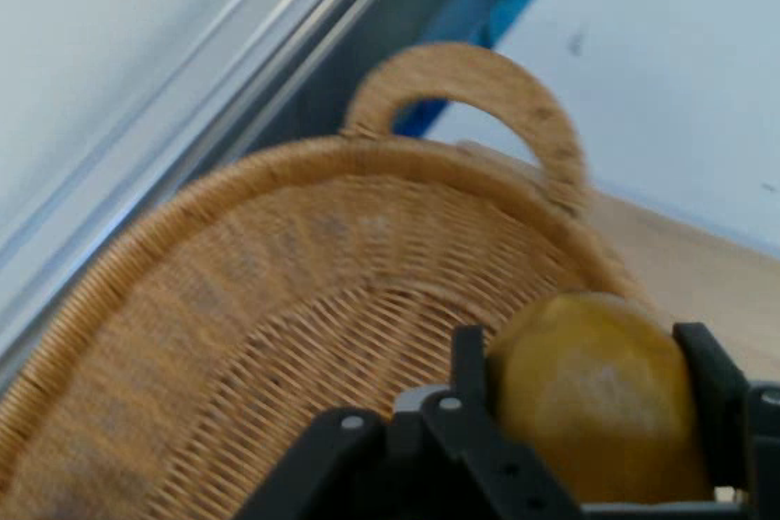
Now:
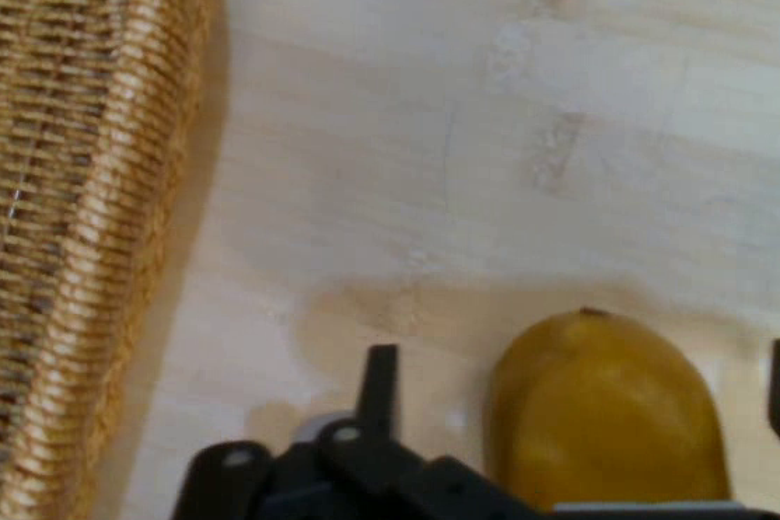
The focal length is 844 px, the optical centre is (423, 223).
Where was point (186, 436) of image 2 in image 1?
out of view
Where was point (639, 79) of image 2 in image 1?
out of view
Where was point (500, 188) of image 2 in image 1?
out of view
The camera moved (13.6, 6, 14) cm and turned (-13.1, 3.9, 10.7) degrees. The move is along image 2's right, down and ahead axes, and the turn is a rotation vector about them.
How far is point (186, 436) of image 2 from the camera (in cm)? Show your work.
Match in image 1: out of view, so can't triangulate
Estimated depth ≈ 23.8 cm
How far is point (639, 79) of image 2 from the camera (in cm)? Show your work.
Match in image 1: out of view, so can't triangulate
Estimated depth ≈ 23.4 cm
